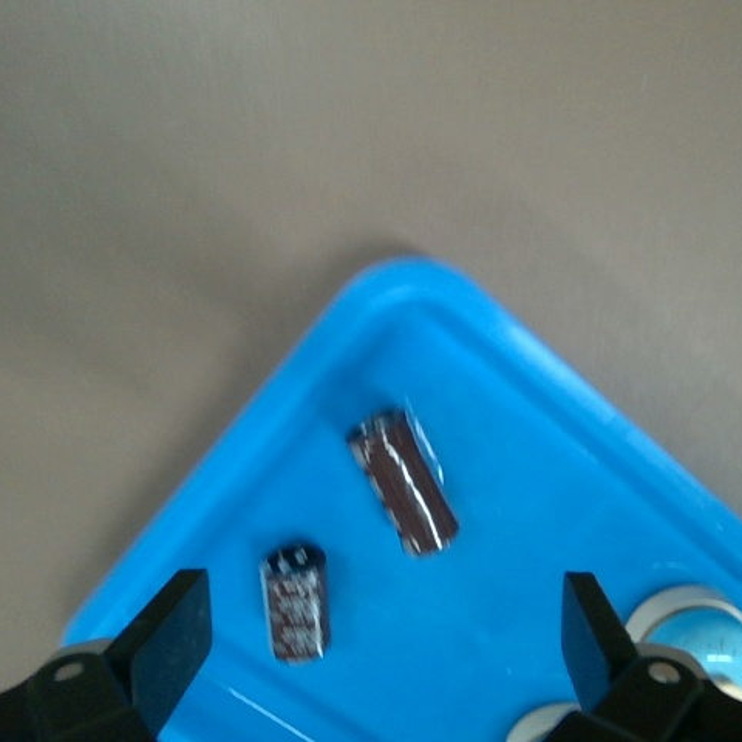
Left or right: where is the blue tray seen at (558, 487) relative to the jaws? Answer in JSON.
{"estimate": "right"}
Is the dark brown cylindrical capacitor seen at (393, 455) within 1 cm of the gripper's line of approach? Answer in JSON.
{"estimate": false}
Forward gap along the approach axis between gripper tips and the dark brown cylindrical capacitor seen at (393, 455) (cm)? Roughly is fine. Answer in JSON.
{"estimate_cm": 9}
